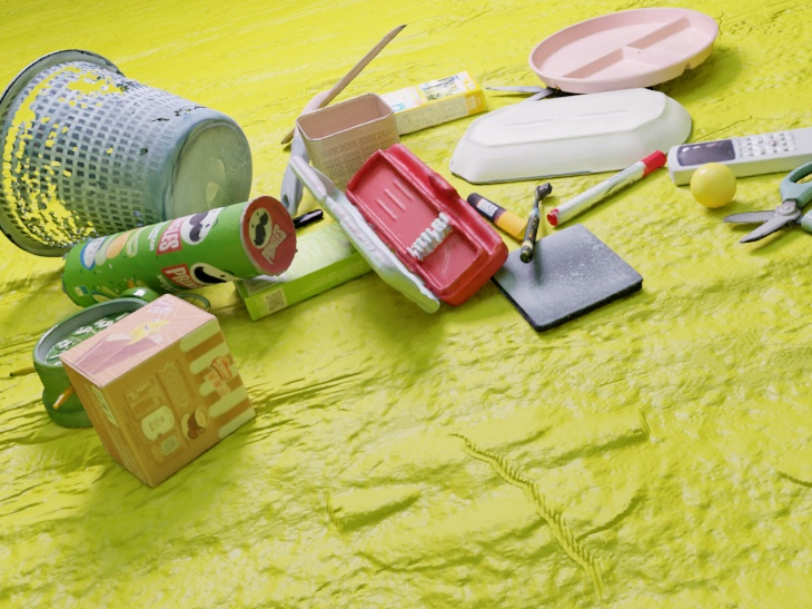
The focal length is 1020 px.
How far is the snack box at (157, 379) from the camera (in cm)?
76.0
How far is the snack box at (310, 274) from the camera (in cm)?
96.4
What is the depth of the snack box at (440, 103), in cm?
127.8
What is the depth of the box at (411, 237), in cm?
88.9
